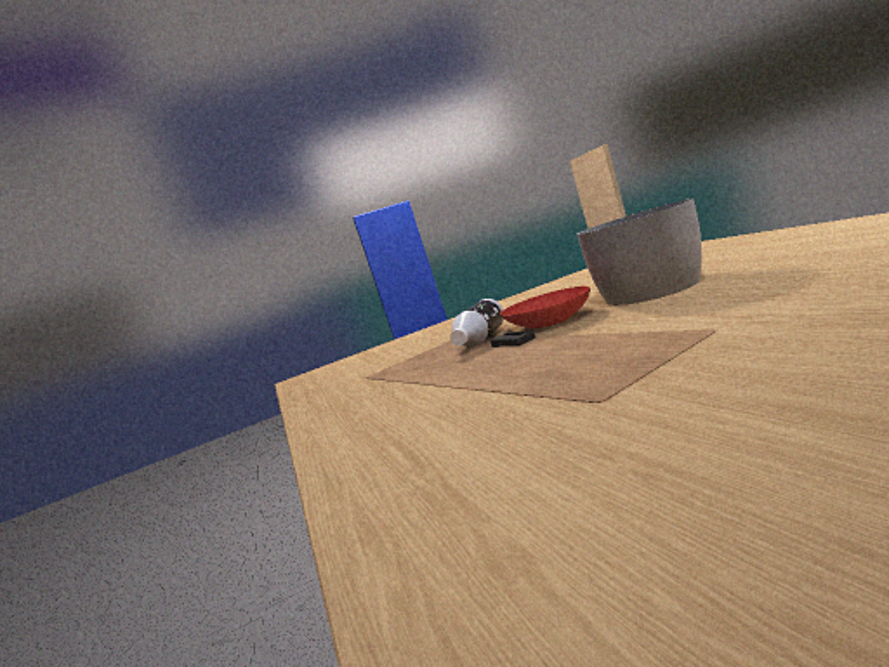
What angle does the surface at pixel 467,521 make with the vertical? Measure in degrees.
90
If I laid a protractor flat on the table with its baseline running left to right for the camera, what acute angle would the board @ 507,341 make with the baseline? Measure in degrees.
57
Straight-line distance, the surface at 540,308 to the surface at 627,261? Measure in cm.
21.6
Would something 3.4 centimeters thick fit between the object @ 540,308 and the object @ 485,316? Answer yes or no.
no
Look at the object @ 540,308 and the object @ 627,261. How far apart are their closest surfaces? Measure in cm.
1.5
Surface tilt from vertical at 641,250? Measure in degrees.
4
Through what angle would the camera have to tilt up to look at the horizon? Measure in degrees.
9
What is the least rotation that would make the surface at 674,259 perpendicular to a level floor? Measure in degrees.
9
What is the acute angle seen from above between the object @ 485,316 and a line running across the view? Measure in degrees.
66
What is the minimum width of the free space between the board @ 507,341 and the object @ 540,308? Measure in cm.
2.2
